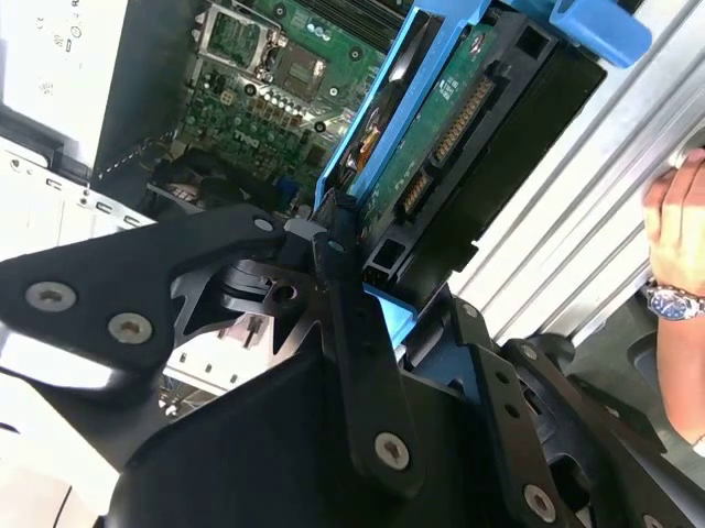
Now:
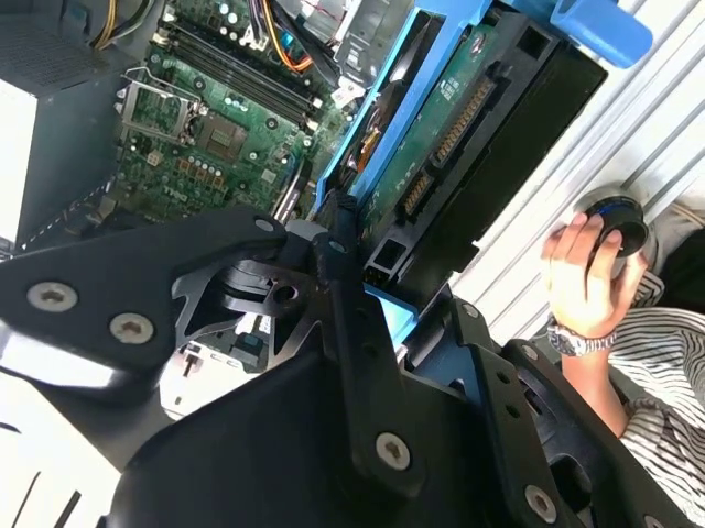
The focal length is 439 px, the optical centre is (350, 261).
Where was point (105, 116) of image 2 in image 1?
[180, 46]
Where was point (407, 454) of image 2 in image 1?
on the gripper
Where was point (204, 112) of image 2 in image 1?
[283, 43]
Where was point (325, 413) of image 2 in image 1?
on the gripper
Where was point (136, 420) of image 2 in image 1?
on the gripper
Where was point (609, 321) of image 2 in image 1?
out of view
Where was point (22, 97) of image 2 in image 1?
out of view
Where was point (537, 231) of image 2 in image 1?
[639, 176]
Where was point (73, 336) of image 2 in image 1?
on the gripper
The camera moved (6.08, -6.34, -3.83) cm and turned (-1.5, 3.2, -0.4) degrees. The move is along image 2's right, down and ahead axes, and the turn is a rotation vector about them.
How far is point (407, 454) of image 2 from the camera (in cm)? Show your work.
Same point in image 1: it moves with the camera, so can't triangulate
Estimated depth ≈ 6.6 cm
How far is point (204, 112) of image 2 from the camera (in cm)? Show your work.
Same point in image 1: (283, 43)
Lens distortion: small
Without the rotation = (283, 43) rotated by (1.5, -3.2, 0.4) degrees = (258, 26)
Shift in y = 26 - 112 = -86 px
Pixels from centre = 26 - 261 = -235 px
Depth = (focal length · move down - pixels from centre · move ahead) / shift = (439 · (-6.34) - (-235) · (-3.83)) / (-86) = (-2783.26 - 900.05) / (-86) = -3683.31 / (-86) = 42.8 cm
